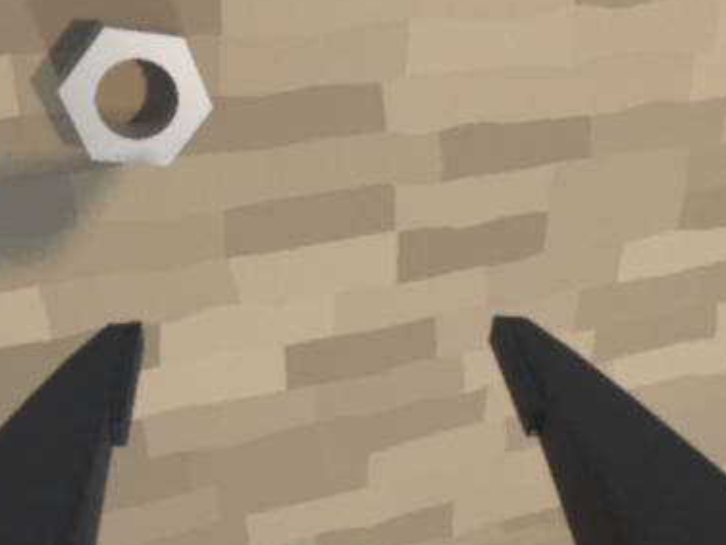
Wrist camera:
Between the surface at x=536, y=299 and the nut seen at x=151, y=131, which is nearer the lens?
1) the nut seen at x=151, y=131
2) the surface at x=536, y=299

1

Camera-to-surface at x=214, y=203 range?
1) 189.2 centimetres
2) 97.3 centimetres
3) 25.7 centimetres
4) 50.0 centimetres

3

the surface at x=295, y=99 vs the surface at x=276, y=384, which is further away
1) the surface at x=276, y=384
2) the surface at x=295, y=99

1

